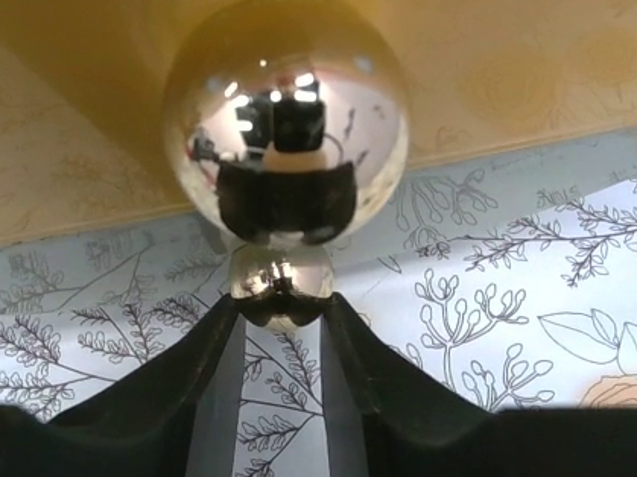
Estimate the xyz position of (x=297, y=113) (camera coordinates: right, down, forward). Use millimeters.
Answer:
(-3, -19, 91)

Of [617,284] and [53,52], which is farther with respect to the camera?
[617,284]

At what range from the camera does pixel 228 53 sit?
8.8 centimetres

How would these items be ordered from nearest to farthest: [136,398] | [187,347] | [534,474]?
[534,474]
[136,398]
[187,347]

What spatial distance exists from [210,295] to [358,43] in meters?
0.114

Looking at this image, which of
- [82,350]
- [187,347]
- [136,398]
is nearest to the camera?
[136,398]

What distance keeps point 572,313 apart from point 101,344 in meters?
0.148

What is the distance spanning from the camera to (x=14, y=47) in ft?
0.284

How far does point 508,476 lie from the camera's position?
0.035 metres

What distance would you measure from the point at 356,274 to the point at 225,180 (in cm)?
9.9

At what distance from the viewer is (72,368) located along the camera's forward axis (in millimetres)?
180

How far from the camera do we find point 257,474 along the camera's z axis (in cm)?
17.5

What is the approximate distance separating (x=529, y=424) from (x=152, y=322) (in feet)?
0.538

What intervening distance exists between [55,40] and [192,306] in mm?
112

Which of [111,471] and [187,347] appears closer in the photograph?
[111,471]

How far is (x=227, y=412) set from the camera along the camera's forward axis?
11.4 centimetres

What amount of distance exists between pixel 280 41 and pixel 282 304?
0.065 meters

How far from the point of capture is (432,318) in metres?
0.190

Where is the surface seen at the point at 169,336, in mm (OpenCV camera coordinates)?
(-46, 30, 184)

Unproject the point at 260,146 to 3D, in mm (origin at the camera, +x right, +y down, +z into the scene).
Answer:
(-9, -15, 94)

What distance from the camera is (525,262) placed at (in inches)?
7.72

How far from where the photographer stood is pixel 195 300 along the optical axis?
187 mm

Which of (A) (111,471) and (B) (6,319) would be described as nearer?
(A) (111,471)
